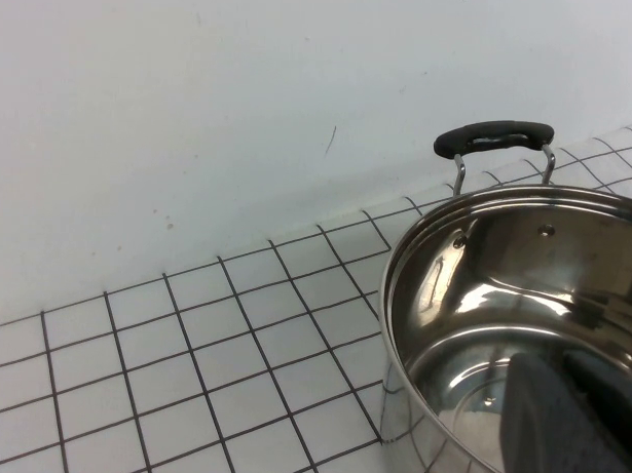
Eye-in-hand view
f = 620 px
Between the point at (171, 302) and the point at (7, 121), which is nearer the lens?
the point at (7, 121)
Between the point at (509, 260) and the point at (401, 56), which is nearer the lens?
the point at (509, 260)
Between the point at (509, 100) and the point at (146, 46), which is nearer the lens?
the point at (146, 46)
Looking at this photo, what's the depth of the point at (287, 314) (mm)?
526 millimeters
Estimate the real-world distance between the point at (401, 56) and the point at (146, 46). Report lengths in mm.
216 millimeters
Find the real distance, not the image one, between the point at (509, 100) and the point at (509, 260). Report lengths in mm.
236 millimeters
